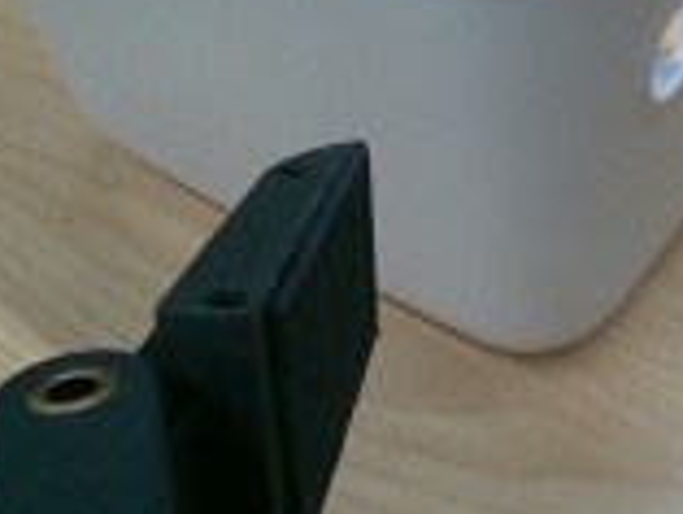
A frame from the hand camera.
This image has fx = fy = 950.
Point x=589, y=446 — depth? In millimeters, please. 272 mm.
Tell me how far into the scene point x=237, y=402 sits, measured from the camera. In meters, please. 0.073 m.
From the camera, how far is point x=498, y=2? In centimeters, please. 18.8 cm.
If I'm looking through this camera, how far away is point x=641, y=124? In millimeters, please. 233 mm.
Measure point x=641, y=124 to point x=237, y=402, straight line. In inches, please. 7.3 in.
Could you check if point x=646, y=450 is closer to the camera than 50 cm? Yes.
